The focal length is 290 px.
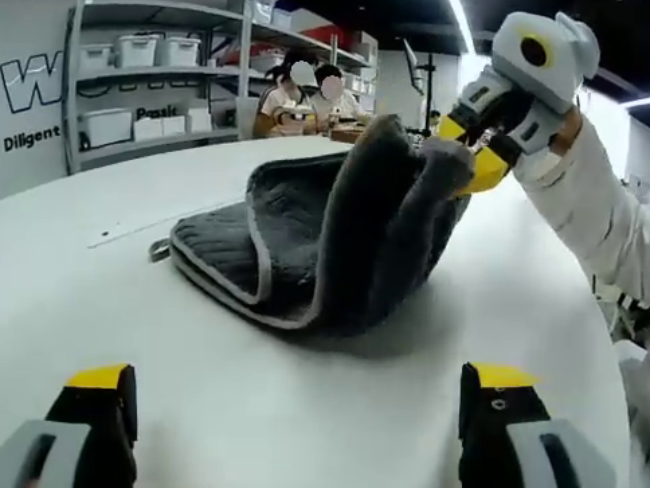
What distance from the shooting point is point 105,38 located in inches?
53.18

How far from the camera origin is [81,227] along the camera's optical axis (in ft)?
0.966

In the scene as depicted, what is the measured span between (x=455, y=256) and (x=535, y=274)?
12.2 cm

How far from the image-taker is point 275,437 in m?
0.118

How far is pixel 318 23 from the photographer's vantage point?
3.607m

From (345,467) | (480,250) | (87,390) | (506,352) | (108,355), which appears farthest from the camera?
(480,250)

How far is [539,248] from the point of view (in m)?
0.379

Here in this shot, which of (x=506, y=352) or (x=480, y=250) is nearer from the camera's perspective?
(x=506, y=352)

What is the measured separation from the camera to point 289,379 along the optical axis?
0.504 ft

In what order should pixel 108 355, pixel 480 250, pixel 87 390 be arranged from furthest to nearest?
pixel 480 250
pixel 108 355
pixel 87 390

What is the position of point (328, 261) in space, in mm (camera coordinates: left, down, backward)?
(-2, 10, -156)

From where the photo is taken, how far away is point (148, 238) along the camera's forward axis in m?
0.289

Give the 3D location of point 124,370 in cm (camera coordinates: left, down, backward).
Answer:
(8.1, 5.3, -8.7)

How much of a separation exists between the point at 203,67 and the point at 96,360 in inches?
93.42

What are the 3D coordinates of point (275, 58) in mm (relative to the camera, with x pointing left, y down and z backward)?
(470, -1966, -2515)

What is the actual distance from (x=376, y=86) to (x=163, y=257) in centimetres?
553.1

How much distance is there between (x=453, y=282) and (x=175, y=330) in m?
0.256

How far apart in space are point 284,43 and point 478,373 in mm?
3774

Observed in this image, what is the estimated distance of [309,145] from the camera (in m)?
1.131

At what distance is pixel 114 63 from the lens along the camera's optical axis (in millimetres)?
1313

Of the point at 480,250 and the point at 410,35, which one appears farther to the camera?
the point at 410,35

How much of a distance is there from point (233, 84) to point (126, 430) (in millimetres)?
3362

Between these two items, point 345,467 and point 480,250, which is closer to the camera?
point 345,467
